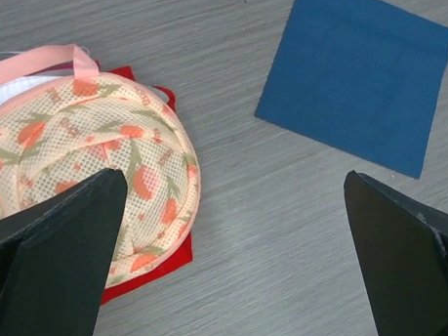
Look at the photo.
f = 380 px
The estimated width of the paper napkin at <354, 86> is 20.1 centimeters.
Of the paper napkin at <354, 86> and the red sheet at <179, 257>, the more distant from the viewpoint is the paper napkin.
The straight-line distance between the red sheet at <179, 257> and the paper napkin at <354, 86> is 26.8 centimeters.
